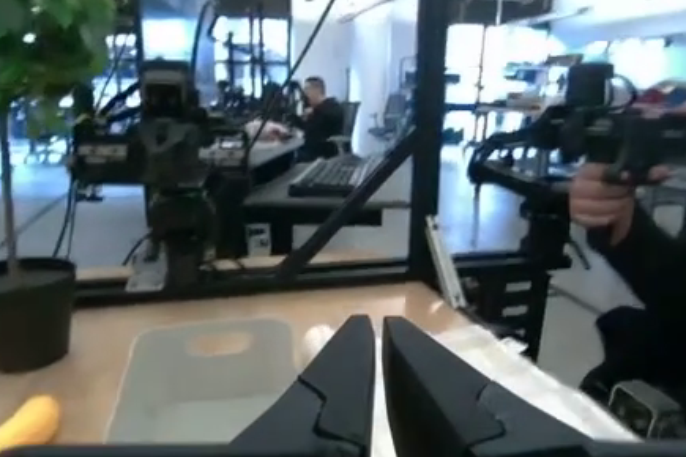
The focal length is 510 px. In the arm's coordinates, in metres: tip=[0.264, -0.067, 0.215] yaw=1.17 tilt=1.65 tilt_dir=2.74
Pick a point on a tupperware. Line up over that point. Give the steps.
Tupperware: at (204, 378)
Spot straight below the gripper: below the picture
Offset right in the picture ≈ -0.131 m
Offset up in the picture ≈ 0.321 m
Picture right, in the arm's axes = (cos(yaw), sin(yaw)) = (cos(1.17), sin(1.17)) = (0.390, 0.921)
Picture up, in the arm's axes = (-sin(yaw), cos(yaw)) = (-0.921, 0.390)
Move = offset right × picture right + offset up × picture up = -0.131 × (0.390, 0.921) + 0.321 × (-0.921, 0.390) = (-0.347, 0.005) m
Target = tip + move = (0.264, -0.067) + (-0.347, 0.005) = (-0.083, -0.062) m
Distance to move = √((-0.347)² + 0.005²) = 0.347 m
Lined up before moving (within 0.02 m)? 0.347 ≥ 0.02, so no
